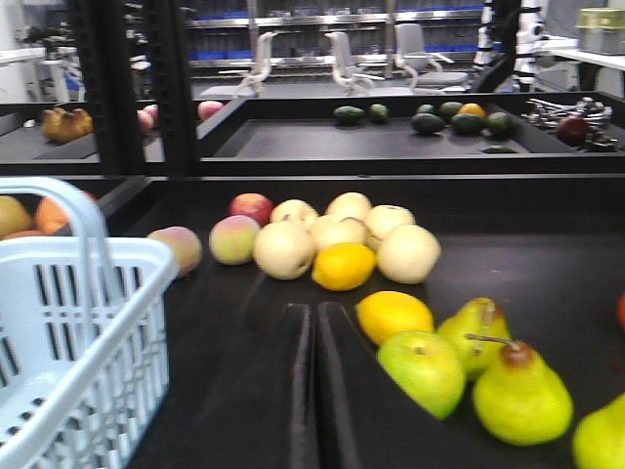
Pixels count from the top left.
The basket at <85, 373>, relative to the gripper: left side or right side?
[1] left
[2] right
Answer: [1] left
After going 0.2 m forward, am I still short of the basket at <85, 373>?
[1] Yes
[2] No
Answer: [2] No
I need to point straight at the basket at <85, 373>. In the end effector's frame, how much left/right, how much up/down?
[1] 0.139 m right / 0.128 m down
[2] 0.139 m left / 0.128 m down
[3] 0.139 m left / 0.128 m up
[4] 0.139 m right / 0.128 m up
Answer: [2] 0.139 m left / 0.128 m down
